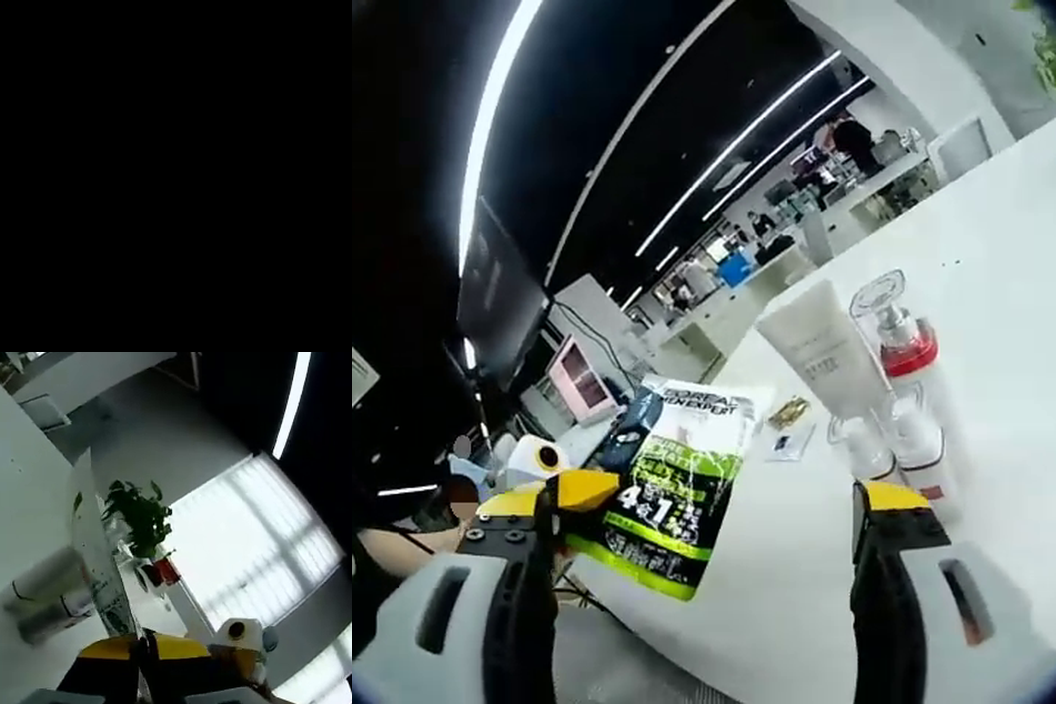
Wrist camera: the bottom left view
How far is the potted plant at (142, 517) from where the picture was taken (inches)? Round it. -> 40 in
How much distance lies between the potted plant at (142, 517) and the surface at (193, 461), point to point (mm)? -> 2036 mm
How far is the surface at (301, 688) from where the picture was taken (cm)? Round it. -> 190 cm
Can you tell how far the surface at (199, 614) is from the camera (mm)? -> 2323 mm
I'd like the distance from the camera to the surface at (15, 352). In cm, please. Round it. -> 171 cm
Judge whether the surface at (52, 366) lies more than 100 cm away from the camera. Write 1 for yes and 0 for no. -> 1
